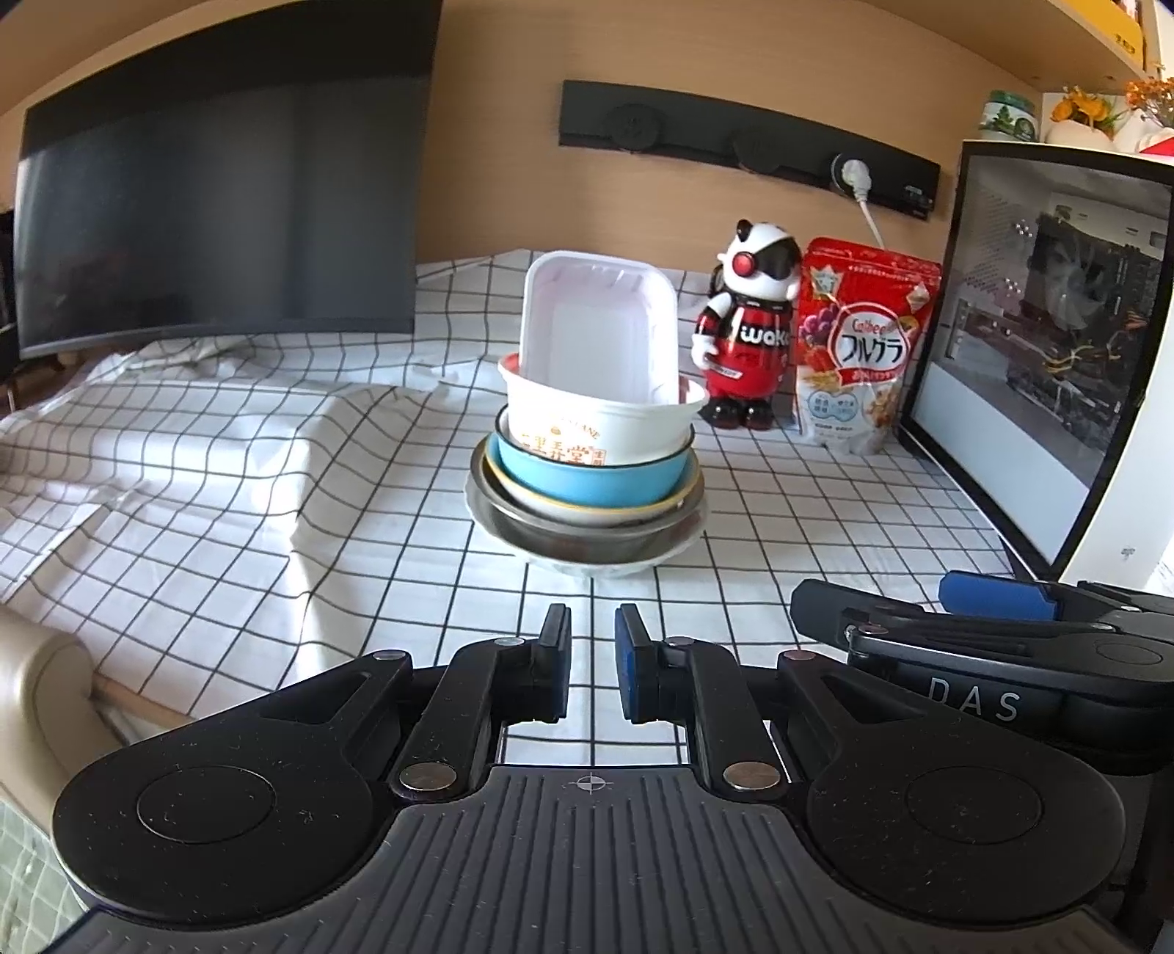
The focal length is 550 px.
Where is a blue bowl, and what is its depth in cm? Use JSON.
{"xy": [633, 485], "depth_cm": 33.8}
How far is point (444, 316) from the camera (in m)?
0.618
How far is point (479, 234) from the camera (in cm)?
61.0
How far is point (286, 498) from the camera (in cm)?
39.3
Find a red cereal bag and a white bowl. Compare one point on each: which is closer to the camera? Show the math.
Red cereal bag: at (866, 303), depth ≈ 54.6 cm
White bowl: at (617, 432), depth ≈ 32.2 cm
Depths: 32.2 < 54.6
Answer: white bowl
